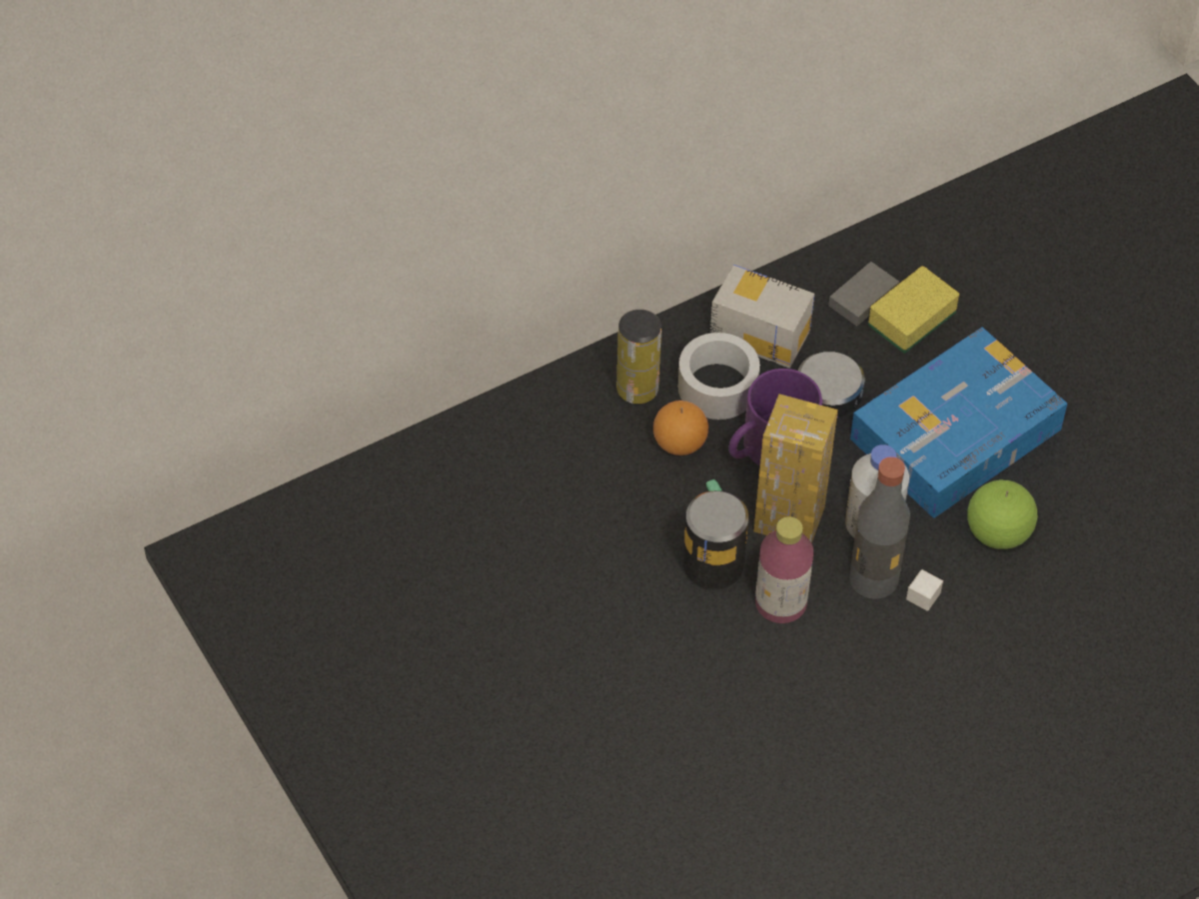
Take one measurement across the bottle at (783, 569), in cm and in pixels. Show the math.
Physical size ≈ 6.1 cm
Opposite edges: (759, 567), (810, 573)
Size in pixels = √((810 − 759)² + (573 − 567)²) = 51 px
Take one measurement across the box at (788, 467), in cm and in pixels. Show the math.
Physical size ≈ 8.2 cm
Opposite edges: (760, 464), (829, 473)
Size in pixels = √((829 − 760)² + (473 − 464)²) = 70 px
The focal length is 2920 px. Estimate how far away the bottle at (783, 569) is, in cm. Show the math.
Depth = focal length × physical size ÷ size in pixels = 2920 × 6.1 ÷ 51 = 349.3 cm
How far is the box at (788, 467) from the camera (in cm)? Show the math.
Depth = focal length × physical size ÷ size in pixels = 2920 × 8.2 ÷ 70 = 342.1 cm
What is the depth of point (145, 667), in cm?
439.4
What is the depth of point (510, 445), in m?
3.645
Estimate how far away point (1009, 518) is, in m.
3.504
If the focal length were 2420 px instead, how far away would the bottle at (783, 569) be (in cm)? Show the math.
Depth = focal length × physical size ÷ size in pixels = 2420 × 6.1 ÷ 51 = 289.5 cm
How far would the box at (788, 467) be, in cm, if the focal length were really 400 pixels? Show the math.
Depth = focal length × physical size ÷ size in pixels = 400 × 8.2 ÷ 70 = 46.9 cm
